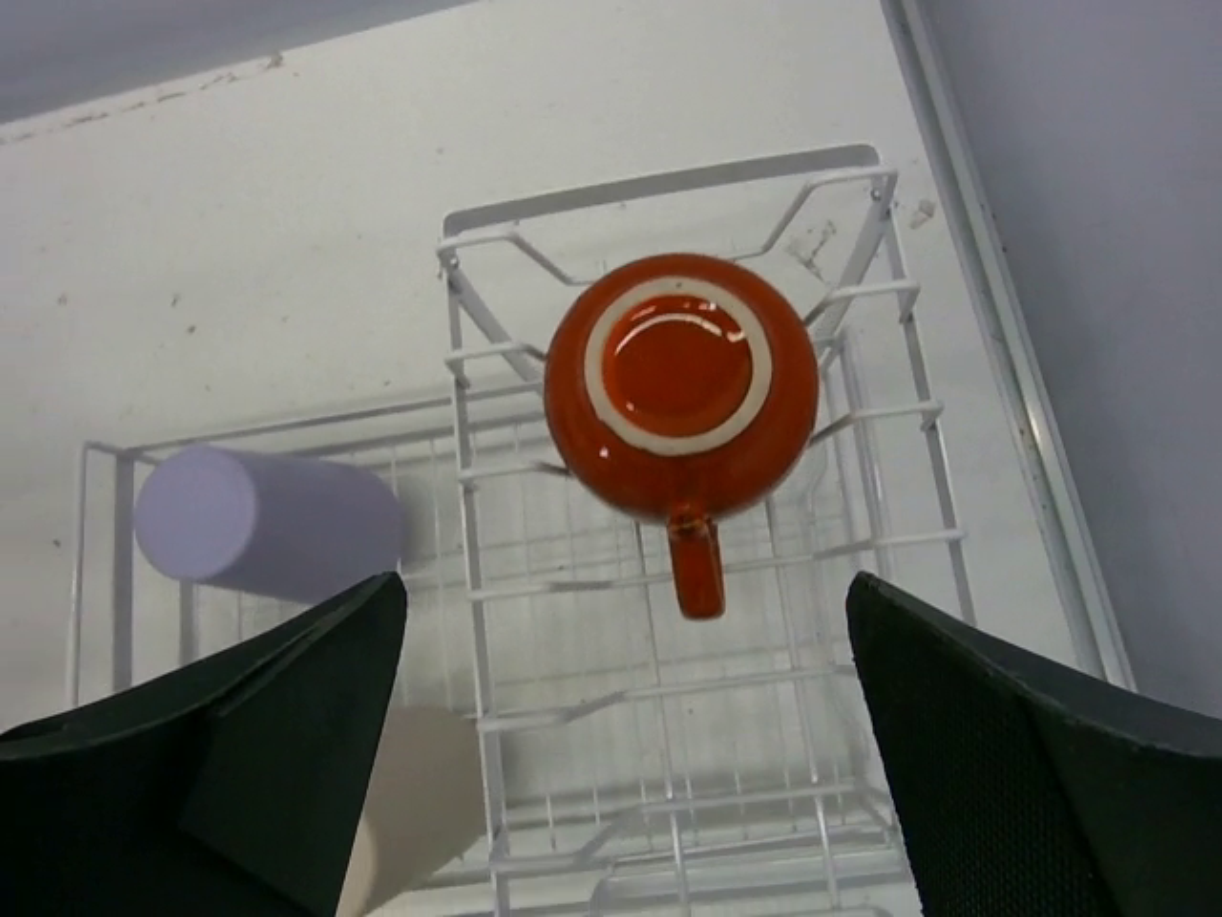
Now find how far the lavender tumbler near 281,526 is from the dish rack near 680,765. I need it in mm.
271 millimetres.
narrower than 100 millimetres, the mug near 680,373?
Yep.
How far should the jaws open to grab the lavender tumbler near 281,526? I need it in mm.
65 millimetres.
